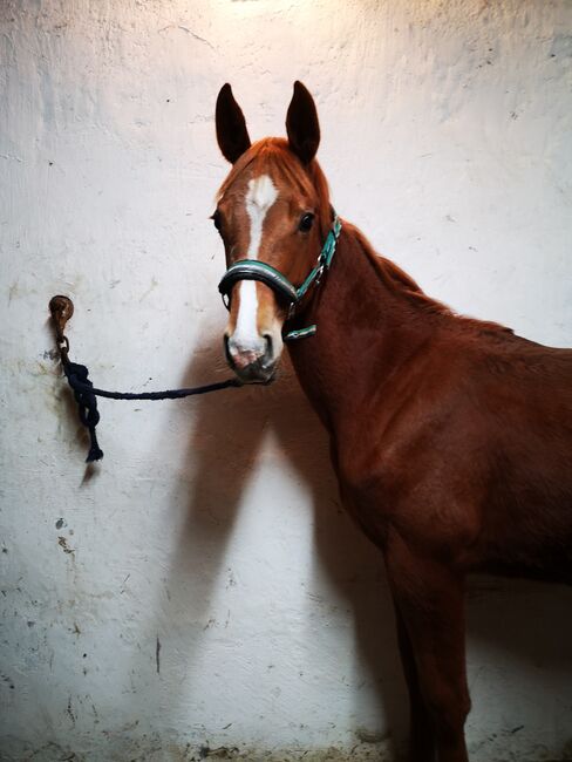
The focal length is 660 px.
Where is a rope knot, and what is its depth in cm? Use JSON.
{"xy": [86, 405], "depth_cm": 167.5}
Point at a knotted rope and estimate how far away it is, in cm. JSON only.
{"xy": [94, 393], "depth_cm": 164.7}
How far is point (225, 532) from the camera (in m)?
1.695
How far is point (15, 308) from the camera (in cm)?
174.0
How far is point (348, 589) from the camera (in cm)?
168.8
